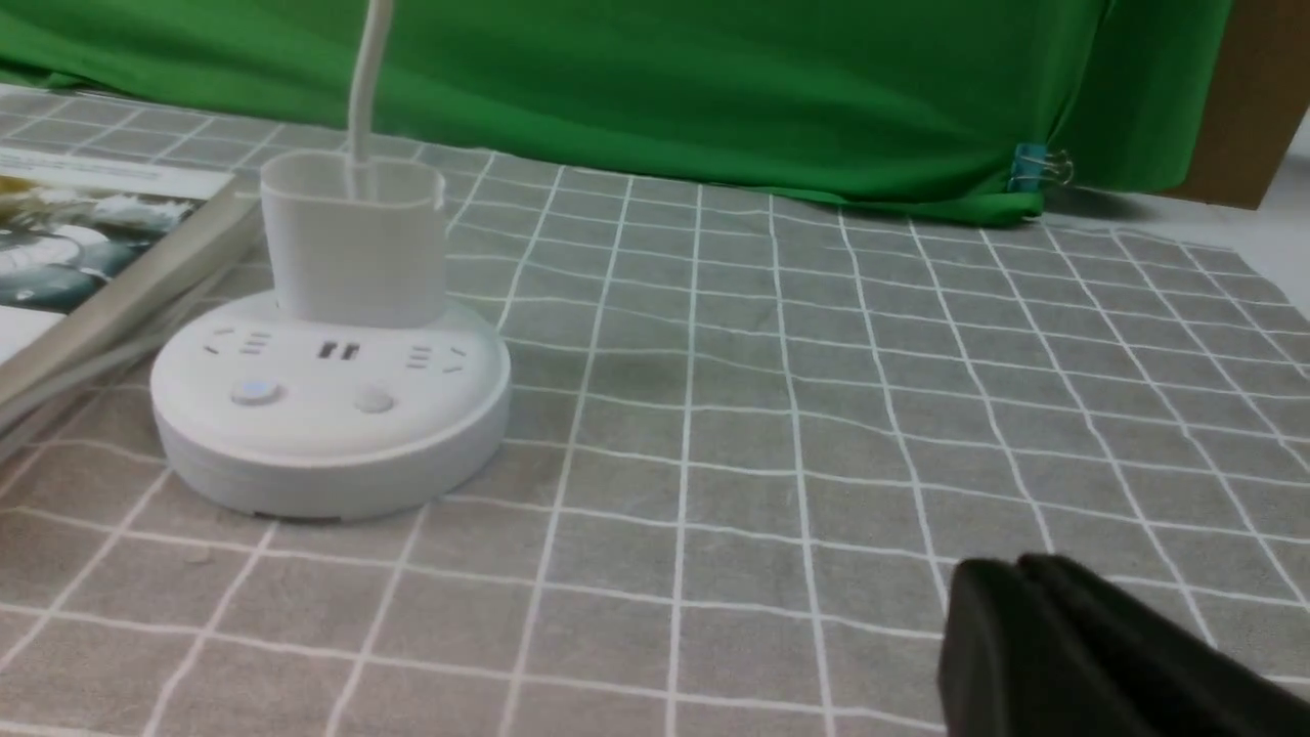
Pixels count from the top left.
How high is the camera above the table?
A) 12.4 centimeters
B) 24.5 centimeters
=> B) 24.5 centimeters
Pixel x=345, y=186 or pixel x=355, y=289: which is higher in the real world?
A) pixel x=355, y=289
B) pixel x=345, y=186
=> B) pixel x=345, y=186
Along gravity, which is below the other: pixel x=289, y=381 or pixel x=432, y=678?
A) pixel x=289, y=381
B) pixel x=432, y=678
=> B) pixel x=432, y=678
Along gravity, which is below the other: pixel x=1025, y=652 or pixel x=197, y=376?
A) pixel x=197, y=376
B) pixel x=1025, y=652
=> A) pixel x=197, y=376
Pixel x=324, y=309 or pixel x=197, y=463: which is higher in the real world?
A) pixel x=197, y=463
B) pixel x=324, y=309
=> B) pixel x=324, y=309
